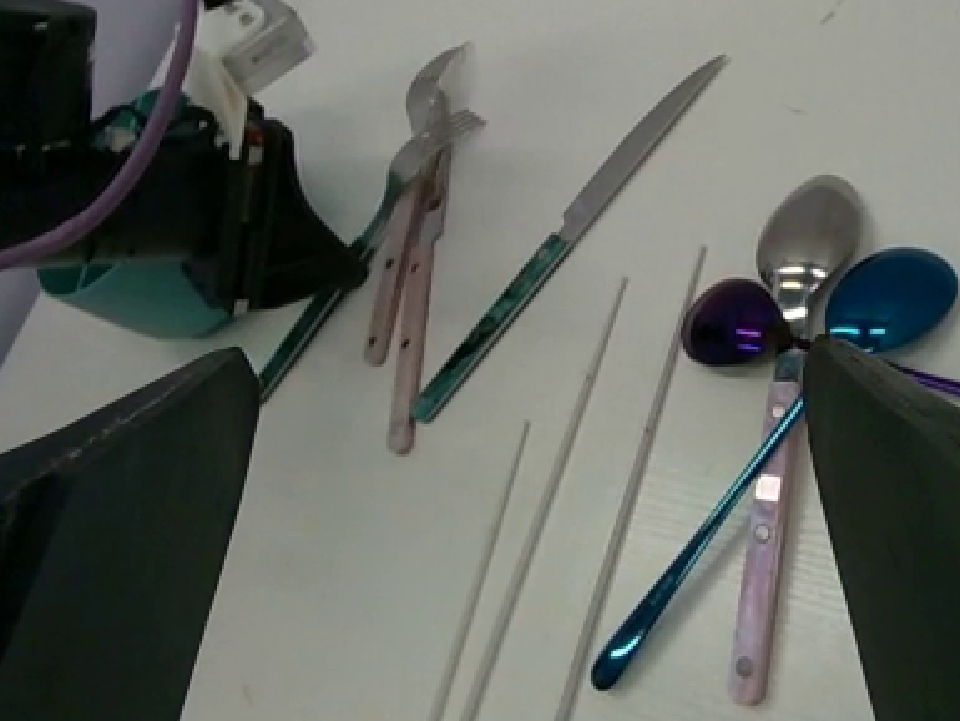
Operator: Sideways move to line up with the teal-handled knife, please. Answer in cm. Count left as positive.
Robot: -3.0
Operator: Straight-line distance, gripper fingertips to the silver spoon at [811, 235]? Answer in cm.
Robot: 25.9
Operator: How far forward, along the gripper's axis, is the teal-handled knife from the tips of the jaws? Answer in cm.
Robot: 25.1
